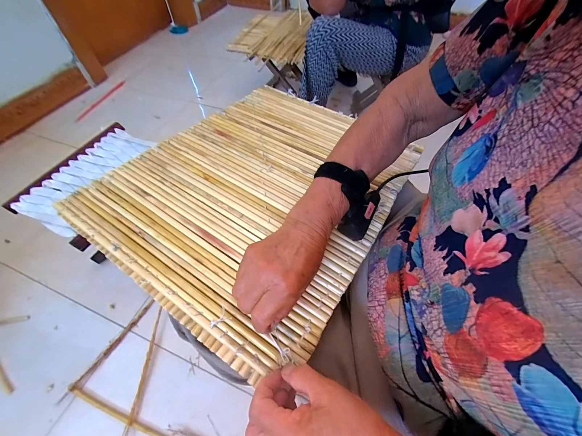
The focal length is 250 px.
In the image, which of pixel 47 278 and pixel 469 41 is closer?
pixel 469 41

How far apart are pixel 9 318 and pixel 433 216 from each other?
1014 mm

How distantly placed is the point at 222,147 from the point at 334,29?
1.745 ft

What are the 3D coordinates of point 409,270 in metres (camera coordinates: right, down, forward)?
(0.123, 0.055, 0.259)

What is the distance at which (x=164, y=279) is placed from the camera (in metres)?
0.290

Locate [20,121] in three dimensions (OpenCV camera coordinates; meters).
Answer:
(-1.129, -0.401, 1.041)

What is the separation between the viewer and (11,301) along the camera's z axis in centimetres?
68.6

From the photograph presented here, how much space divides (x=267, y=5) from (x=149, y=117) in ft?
3.579

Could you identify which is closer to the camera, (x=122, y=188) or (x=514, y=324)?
(x=514, y=324)

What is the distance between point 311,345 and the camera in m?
0.267

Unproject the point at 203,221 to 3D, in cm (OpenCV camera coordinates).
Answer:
(-11.8, 0.5, 33.6)

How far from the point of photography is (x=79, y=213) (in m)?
0.324

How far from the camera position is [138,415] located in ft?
1.806

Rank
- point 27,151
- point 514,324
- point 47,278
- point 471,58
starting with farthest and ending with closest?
point 27,151
point 47,278
point 471,58
point 514,324

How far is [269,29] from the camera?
0.998 metres

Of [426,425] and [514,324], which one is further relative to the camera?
[426,425]

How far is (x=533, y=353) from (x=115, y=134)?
2.712 ft

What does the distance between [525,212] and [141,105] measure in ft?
4.621

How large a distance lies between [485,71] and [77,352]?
931 mm

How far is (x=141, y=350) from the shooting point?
625 mm

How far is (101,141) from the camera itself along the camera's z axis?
0.624 m

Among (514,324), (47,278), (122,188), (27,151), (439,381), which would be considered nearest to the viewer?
(514,324)

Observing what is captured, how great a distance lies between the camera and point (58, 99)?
3.661 feet
